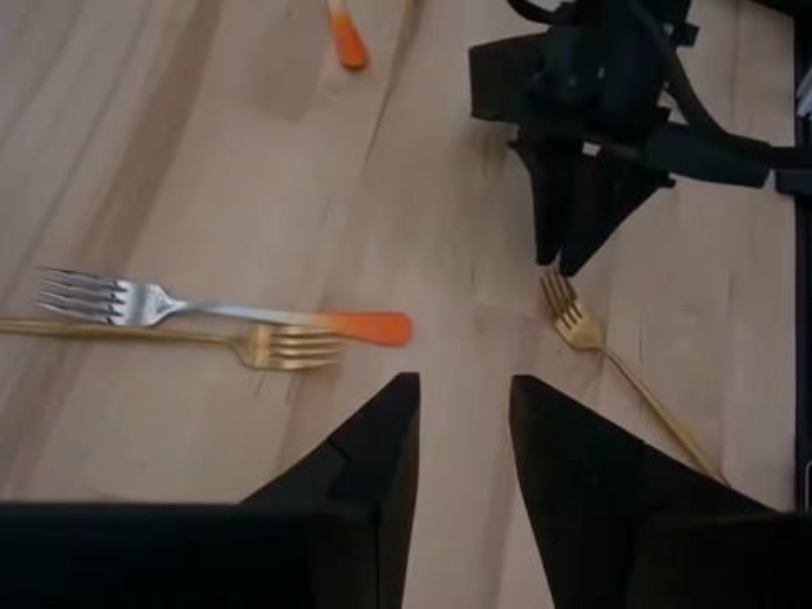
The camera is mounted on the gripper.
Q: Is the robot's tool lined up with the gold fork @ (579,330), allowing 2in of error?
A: No
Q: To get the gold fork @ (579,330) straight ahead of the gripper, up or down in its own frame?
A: Down
